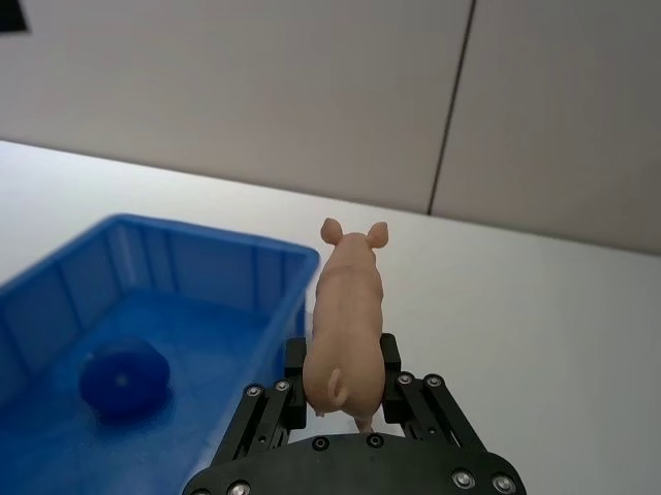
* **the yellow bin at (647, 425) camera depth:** Not in view
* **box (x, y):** (206, 232)
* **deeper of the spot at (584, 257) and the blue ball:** The spot at (584, 257)
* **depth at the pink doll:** 164 millimeters
